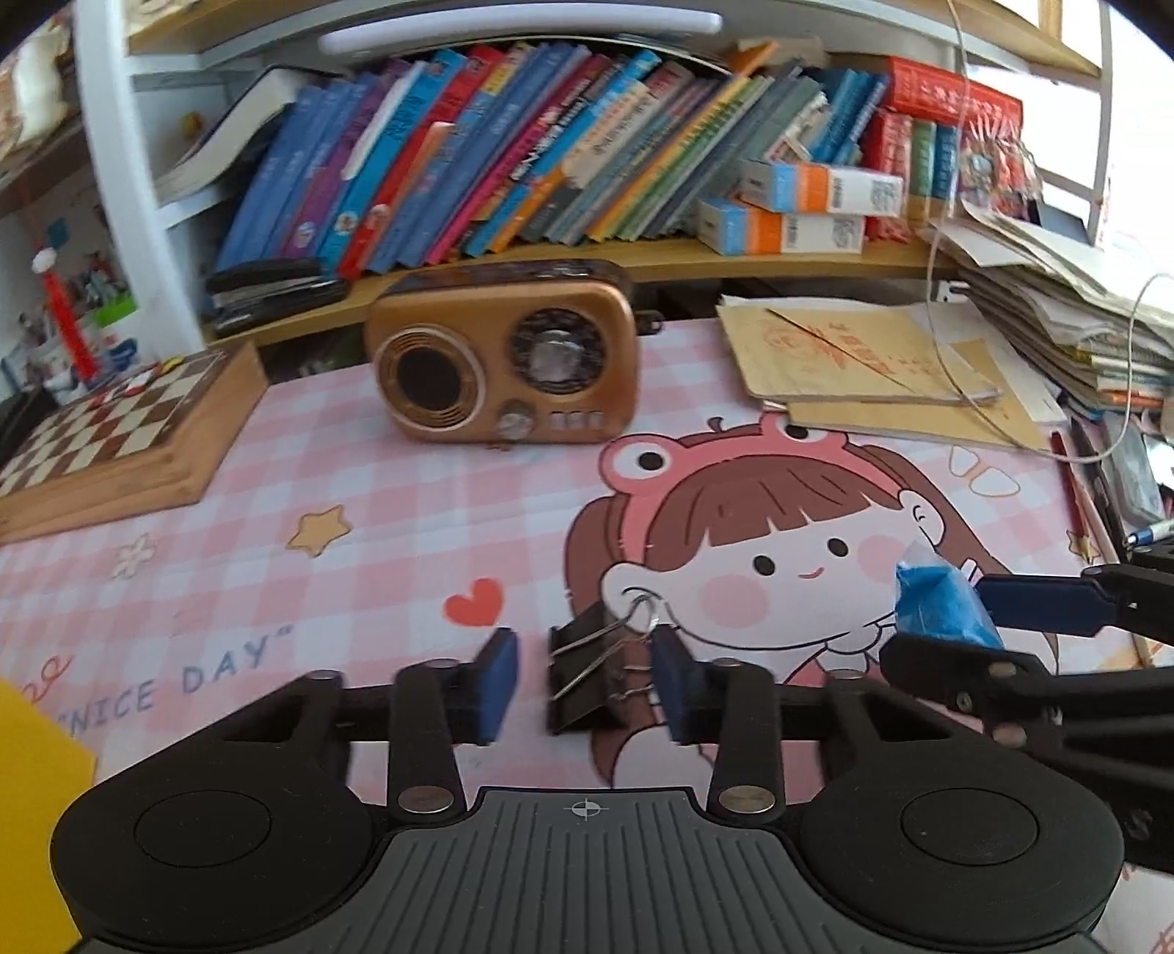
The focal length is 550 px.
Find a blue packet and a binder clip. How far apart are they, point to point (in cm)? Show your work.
Blue packet: at (939, 604), depth ≈ 14.2 cm
Binder clip: at (588, 671), depth ≈ 17.6 cm
Gap in the image plane ≈ 11.1 cm
Depth gap = 17.6 - 14.2 = 3.4 cm
Straight-line distance = √(gap in the image plane² + depth gap²) = √(11.1² + 3.4²) = 11.6 cm
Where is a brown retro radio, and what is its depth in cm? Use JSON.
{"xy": [491, 352], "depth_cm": 25.0}
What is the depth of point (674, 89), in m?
0.354
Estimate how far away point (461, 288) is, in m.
0.236
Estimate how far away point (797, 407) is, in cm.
29.4
